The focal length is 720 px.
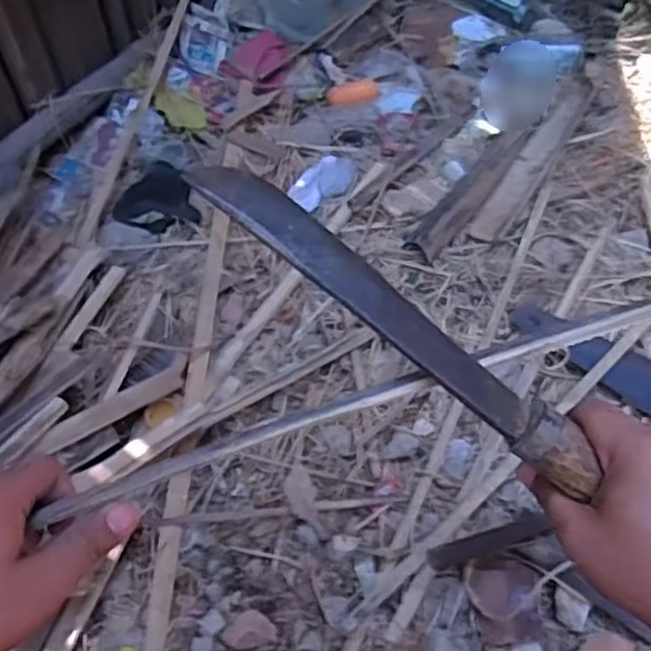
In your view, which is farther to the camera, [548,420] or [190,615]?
[190,615]

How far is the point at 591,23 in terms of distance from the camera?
1257 mm

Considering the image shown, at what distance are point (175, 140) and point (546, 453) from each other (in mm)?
883

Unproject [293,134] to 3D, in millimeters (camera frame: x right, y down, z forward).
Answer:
(-47, -291, 1123)

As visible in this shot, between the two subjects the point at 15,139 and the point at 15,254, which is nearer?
the point at 15,254

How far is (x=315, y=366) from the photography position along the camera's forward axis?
86.4cm

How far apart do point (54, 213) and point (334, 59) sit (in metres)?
0.518

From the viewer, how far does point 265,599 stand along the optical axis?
76.5 centimetres

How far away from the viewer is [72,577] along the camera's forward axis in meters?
0.347

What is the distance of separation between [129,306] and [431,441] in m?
0.426

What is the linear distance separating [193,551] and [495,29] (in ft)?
3.343

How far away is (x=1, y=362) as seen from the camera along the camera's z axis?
0.816m

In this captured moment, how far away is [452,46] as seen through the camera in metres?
1.246

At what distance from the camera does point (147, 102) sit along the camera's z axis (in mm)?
1115

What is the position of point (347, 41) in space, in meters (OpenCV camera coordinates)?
(0.040, -0.480, 1.245)

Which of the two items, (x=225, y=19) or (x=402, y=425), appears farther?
(x=225, y=19)

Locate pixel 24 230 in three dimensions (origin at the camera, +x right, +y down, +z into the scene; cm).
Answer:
(-39.2, -12.3, 97.7)

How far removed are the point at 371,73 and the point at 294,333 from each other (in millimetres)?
549

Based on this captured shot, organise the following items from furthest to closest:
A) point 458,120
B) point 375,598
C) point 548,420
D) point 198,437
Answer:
point 458,120, point 198,437, point 375,598, point 548,420

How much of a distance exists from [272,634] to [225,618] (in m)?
0.057

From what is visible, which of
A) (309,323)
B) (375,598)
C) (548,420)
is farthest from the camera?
(309,323)

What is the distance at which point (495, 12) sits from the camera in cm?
129.1

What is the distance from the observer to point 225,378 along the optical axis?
0.876 m
